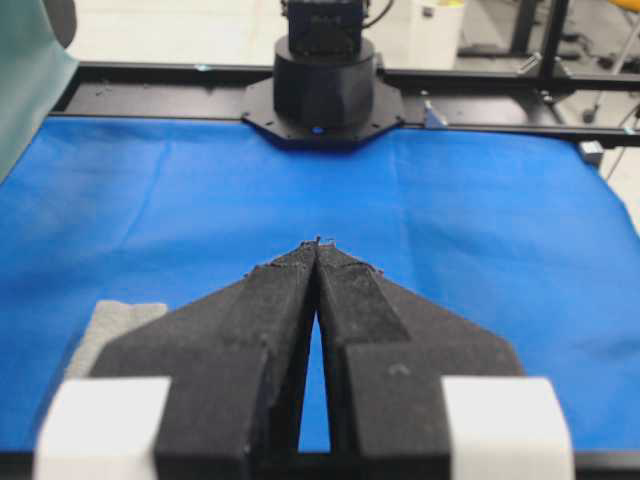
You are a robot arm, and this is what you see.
Q: What's farther from the viewpoint: the surface at (242, 366) or the surface at (65, 216)?
A. the surface at (65, 216) B. the surface at (242, 366)
A: A.
Q: Where along the depth axis is the surface at (243, 26), counting from the camera?
A. 120 inches B. 178 inches
A: A.
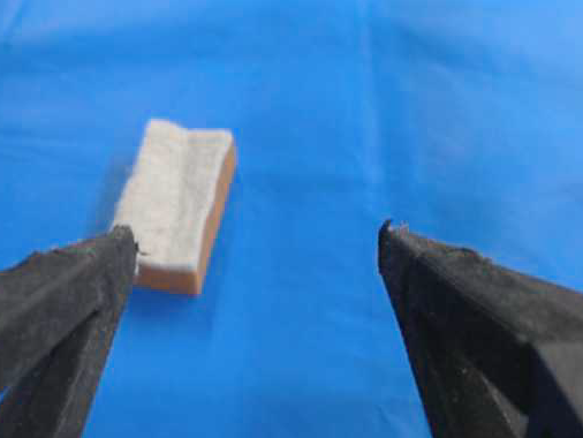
Q: What's farther from the viewpoint: the surface at (356, 344) or the surface at (62, 316)?
A. the surface at (356, 344) B. the surface at (62, 316)
A: A.
Q: Where along the depth axis is the surface at (486, 114), counting from the camera?
A. 21 inches B. 43 inches
A: A.
